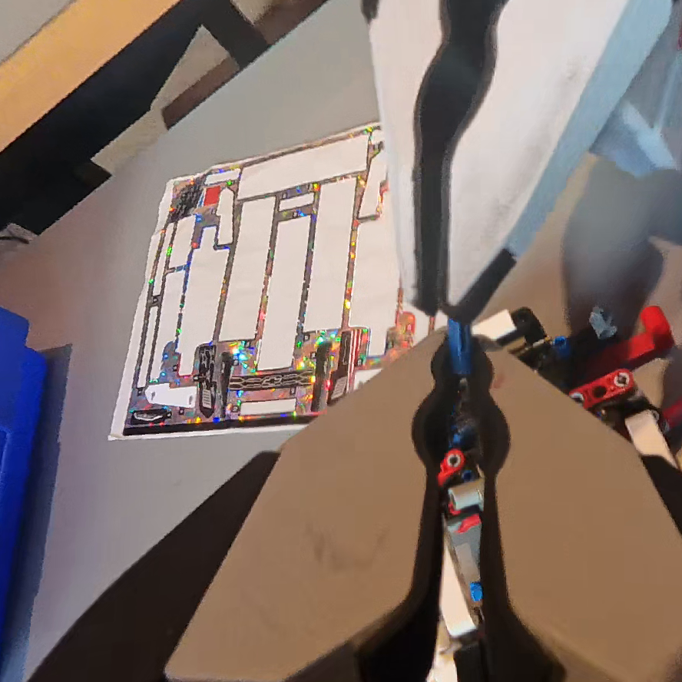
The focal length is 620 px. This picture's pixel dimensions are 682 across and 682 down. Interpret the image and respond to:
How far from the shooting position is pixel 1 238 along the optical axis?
1.674 feet

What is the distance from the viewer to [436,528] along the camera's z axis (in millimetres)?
84

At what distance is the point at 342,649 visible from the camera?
66 millimetres

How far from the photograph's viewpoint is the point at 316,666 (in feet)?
0.21

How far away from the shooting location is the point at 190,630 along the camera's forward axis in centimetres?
7.2
